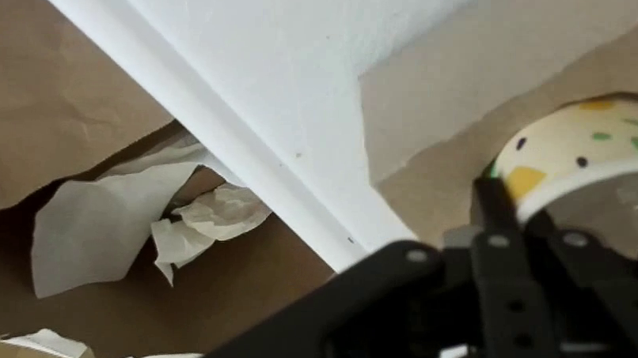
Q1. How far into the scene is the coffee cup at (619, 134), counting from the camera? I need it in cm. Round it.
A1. Around 14 cm.

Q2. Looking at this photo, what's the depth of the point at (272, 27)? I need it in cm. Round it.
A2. It's about 22 cm away.

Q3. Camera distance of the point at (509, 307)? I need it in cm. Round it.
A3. The depth is 9 cm.

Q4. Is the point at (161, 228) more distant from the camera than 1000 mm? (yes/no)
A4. no

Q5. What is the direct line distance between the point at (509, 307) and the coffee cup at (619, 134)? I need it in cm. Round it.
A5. About 8 cm.

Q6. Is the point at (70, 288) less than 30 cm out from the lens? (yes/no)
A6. no

